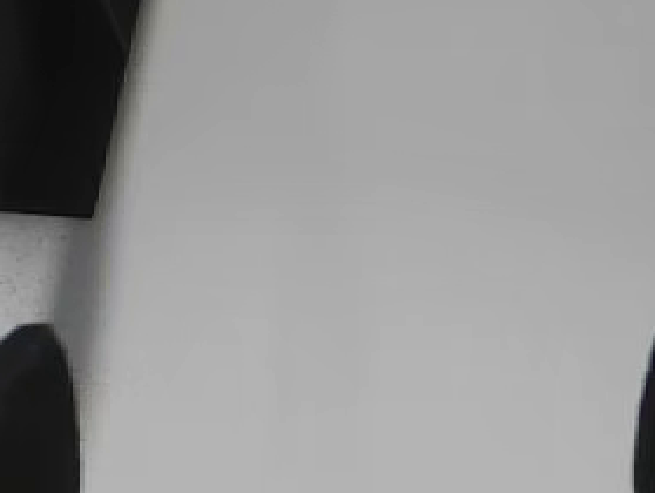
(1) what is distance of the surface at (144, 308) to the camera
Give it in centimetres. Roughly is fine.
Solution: 39
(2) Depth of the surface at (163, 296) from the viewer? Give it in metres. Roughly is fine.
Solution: 0.40
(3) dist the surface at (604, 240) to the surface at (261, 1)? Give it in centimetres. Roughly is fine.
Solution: 17
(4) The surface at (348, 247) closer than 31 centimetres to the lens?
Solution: no
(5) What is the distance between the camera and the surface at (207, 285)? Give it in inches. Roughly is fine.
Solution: 16
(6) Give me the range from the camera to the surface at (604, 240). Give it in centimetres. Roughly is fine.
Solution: 42
